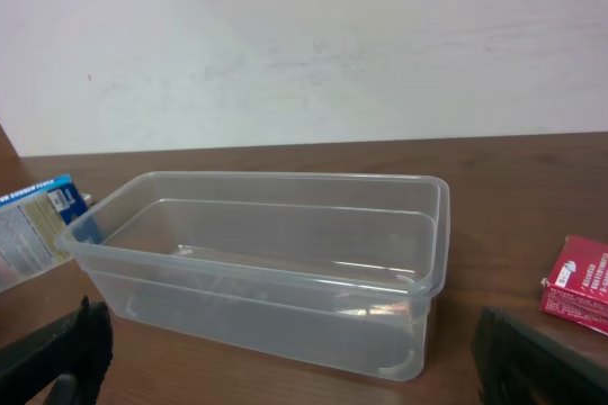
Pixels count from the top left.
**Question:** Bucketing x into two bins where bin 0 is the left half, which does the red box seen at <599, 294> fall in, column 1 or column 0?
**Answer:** Column 1.

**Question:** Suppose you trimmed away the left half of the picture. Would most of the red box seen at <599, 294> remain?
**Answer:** Yes.

